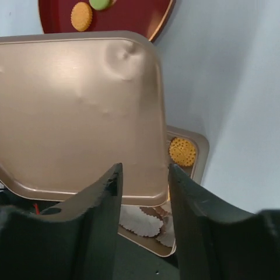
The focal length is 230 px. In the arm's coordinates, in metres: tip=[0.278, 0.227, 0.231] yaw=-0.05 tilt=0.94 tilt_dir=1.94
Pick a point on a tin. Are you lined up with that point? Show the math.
Tin: at (197, 148)
Where the gripper would land if lowered vertically: (218, 144)
Offset right in the picture ≈ -0.014 m
Offset up in the picture ≈ -0.002 m
Picture right, in the arm's axes = (cos(yaw), sin(yaw)) = (cos(-0.05), sin(-0.05)) = (0.999, -0.050)
Picture up, in the arm's axes = (-sin(yaw), cos(yaw)) = (0.050, 0.999)
Move = offset right * picture right + offset up * picture up = -0.014 * (0.999, -0.050) + (-0.002) * (0.050, 0.999) = (-0.014, -0.001) m
Goal = tip + move = (0.278, 0.227) + (-0.014, -0.001) = (0.264, 0.226) m
Distance to move = sqrt((-0.014)^2 + (-0.001)^2) = 0.014 m
Lined up (within 0.02 m)? 0.014 < 0.02, so yes
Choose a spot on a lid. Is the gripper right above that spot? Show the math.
Lid: at (69, 105)
Where the gripper would land if lowered vertically: (218, 144)
Offset right in the picture ≈ -0.067 m
Offset up in the picture ≈ 0.044 m
Picture right, in the arm's axes = (cos(yaw), sin(yaw)) = (cos(-0.05), sin(-0.05)) = (0.999, -0.050)
Picture up, in the arm's axes = (-sin(yaw), cos(yaw)) = (0.050, 0.999)
Move = offset right * picture right + offset up * picture up = -0.067 * (0.999, -0.050) + 0.044 * (0.050, 0.999) = (-0.065, 0.047) m
Goal = tip + move = (0.278, 0.227) + (-0.065, 0.047) = (0.213, 0.274) m
Distance to move = sqrt((-0.065)^2 + 0.047^2) = 0.080 m
Lined up (within 0.02 m)? 0.080 >= 0.02, so no
